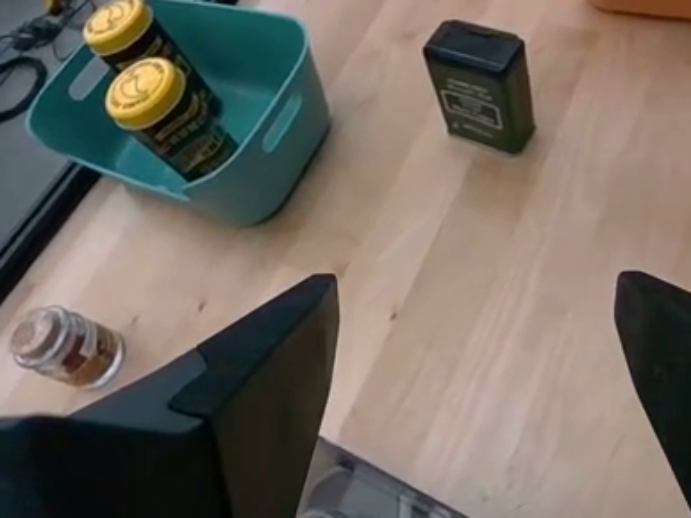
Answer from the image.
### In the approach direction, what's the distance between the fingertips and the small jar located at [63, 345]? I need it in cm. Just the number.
20

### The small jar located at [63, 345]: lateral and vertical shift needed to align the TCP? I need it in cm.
left by 22, down by 15

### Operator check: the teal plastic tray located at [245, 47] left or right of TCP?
left

